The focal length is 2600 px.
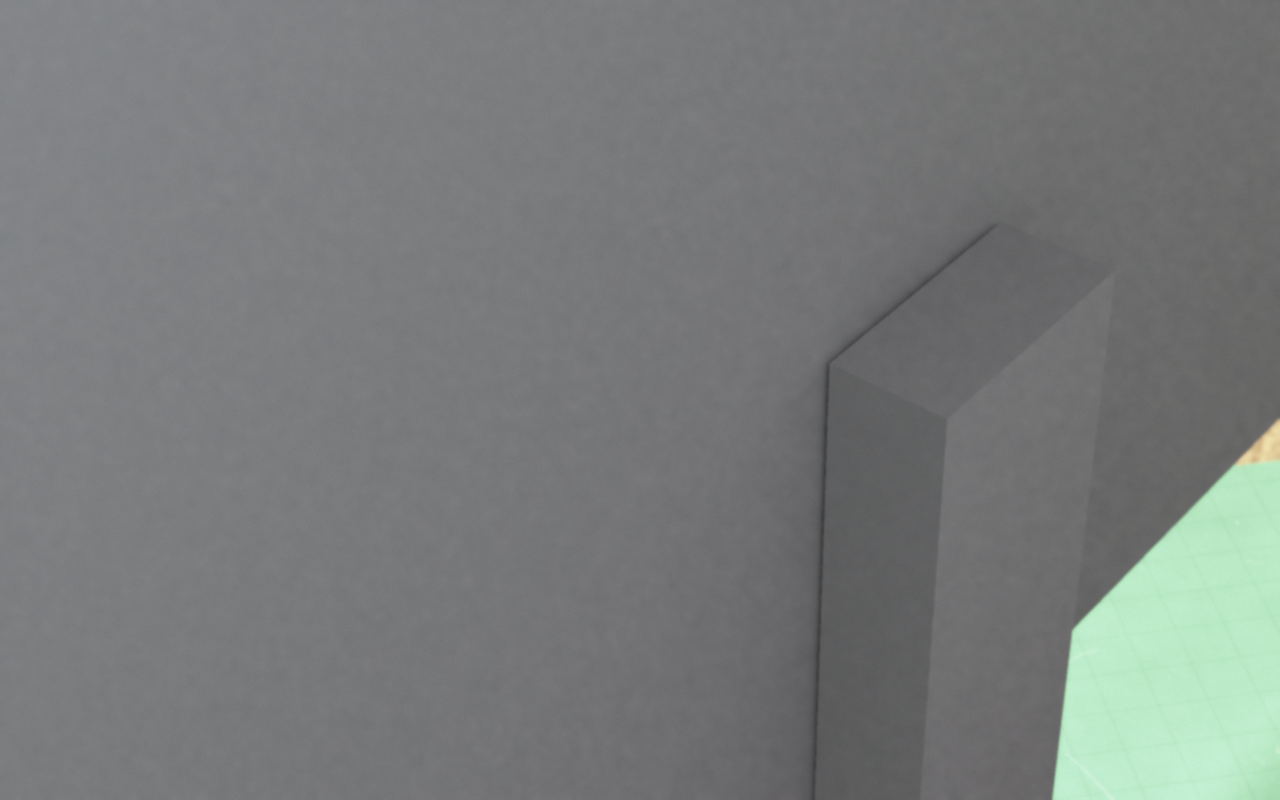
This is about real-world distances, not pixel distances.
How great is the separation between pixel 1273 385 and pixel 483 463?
0.330m

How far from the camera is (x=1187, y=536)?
838mm

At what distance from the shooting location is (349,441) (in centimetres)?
35.8

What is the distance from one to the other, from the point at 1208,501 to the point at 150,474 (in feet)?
1.902

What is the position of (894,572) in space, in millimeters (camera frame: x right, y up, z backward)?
(47, -32, -476)

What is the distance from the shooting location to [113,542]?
1.073 ft

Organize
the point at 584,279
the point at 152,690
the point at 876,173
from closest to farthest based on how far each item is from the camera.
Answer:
the point at 152,690 → the point at 584,279 → the point at 876,173

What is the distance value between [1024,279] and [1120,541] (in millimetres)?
156

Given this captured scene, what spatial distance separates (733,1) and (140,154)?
0.386 ft

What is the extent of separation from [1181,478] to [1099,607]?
18.7 cm

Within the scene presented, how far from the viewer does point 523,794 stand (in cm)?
43.6

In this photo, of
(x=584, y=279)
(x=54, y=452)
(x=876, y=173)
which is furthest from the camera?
(x=876, y=173)

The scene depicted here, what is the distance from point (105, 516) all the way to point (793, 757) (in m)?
0.223

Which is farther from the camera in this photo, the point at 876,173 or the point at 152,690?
the point at 876,173

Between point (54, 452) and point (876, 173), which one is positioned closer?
point (54, 452)

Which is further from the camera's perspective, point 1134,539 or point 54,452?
point 1134,539

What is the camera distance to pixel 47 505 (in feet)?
1.032

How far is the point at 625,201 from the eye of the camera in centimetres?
38.9

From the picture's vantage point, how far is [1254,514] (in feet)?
2.774

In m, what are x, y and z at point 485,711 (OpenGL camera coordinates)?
(-0.025, -0.050, -0.415)

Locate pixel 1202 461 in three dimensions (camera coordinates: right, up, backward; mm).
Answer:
(139, -15, -640)

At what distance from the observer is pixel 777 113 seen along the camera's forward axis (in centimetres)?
41.4

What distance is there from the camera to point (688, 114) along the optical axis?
1.290 feet
